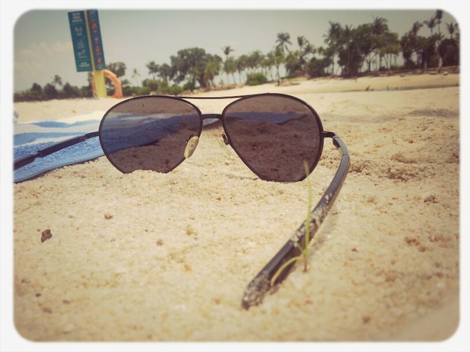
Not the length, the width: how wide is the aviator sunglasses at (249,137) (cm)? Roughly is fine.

Close to 12 cm.

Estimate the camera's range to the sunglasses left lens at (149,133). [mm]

205 mm from the camera.

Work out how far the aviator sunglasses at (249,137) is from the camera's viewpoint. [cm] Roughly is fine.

Close to 20 cm.

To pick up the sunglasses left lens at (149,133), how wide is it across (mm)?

About 59 mm across.

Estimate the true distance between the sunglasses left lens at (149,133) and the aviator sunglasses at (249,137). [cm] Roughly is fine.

I get 6 cm.

